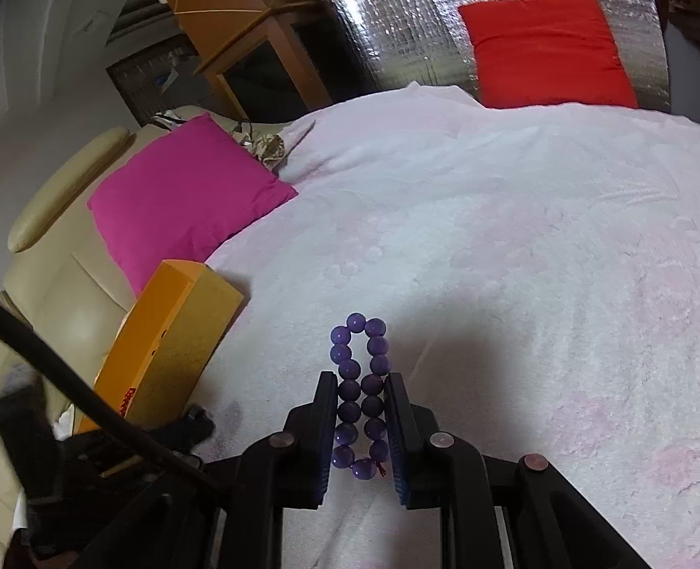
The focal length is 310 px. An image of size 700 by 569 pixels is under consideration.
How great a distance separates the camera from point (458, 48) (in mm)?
690

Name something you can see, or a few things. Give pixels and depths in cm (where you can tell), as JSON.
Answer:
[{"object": "red cushion", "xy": [544, 49]}, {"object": "pink cushion", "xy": [185, 196], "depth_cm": 52.0}, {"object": "silver foil panel", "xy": [402, 19]}, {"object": "white blanket", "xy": [504, 247], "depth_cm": 24.2}, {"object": "purple bead bracelet", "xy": [349, 371]}, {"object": "orange box", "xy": [170, 343], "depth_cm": 27.5}]

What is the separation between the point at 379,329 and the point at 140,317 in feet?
1.423

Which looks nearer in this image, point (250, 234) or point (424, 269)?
point (424, 269)

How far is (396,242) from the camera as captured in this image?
0.315m

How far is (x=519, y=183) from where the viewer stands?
0.291 meters

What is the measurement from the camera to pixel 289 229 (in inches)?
17.88

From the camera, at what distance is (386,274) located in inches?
11.40

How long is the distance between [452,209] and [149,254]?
50.9 centimetres

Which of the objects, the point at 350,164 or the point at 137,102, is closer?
the point at 350,164

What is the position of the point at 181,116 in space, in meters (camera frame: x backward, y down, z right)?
(-0.843, -0.581, -0.577)

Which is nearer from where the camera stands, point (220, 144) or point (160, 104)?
point (220, 144)

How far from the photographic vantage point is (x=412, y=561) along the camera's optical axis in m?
0.116

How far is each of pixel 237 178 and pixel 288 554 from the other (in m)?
0.588

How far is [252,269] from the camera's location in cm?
41.4

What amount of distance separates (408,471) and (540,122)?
53.4cm

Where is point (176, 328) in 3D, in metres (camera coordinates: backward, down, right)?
(-0.280, 0.043, -0.177)

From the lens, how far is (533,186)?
0.277 m
